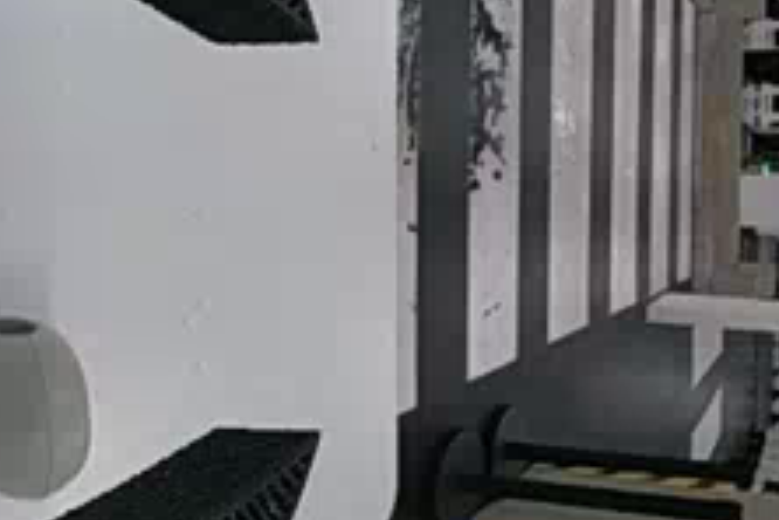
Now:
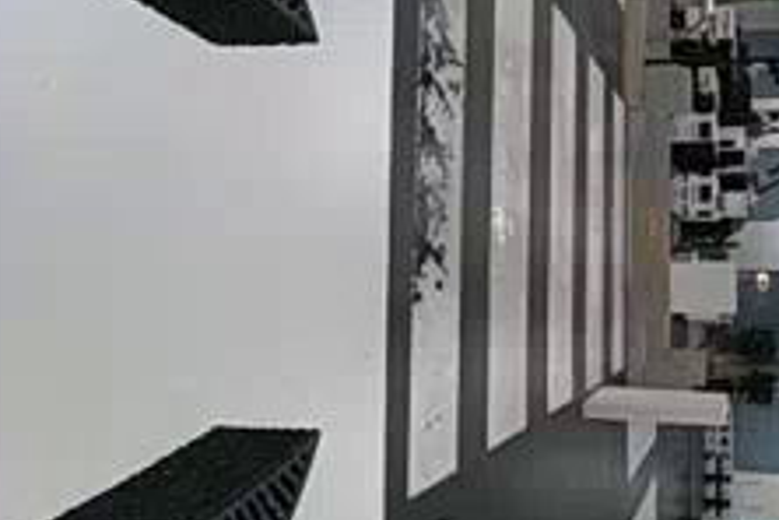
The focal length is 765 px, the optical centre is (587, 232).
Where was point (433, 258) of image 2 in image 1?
[491, 147]
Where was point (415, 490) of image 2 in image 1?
[475, 374]
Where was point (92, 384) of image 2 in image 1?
[35, 81]
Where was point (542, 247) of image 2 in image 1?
[605, 147]
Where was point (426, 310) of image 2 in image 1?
[484, 199]
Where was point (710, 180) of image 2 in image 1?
out of view
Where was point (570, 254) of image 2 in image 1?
[634, 157]
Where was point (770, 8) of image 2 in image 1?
out of view
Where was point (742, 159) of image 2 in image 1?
out of view
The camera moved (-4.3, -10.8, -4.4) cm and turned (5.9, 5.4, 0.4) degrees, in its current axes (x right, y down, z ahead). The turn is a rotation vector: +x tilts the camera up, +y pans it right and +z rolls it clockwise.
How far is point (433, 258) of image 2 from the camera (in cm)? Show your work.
In image 1: (491, 147)
Lens distortion: small
With the camera's turn undone = (491, 147) rotated by (-5.9, -5.4, -0.4) degrees = (417, 226)
Shift in y = 226 − 258 = -32 px
Pixels from centre = 226 − 232 = -6 px
Depth = (focal length × move down − pixels from centre × move ahead) ÷ shift = (765 × (-10.8) − (-6) × (-4.4)) ÷ (-32) = (-8262 − 26.4) ÷ (-32) = -8288.4 ÷ (-32) = 259.0 cm
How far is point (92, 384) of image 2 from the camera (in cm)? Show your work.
In image 1: (35, 81)
Lens distortion: small
With the camera's turn undone = (35, 81) rotated by (-5.9, -5.4, -0.4) degrees = (-74, 157)
Shift in y = 157 − 384 = -227 px
Pixels from centre = 157 − 232 = -75 px
Depth = (focal length × move down − pixels from centre × move ahead) ÷ shift = (765 × (-10.8) − (-75) × (-4.4)) ÷ (-227) = (-8262 − 330) ÷ (-227) = -8592 ÷ (-227) = 37.9 cm
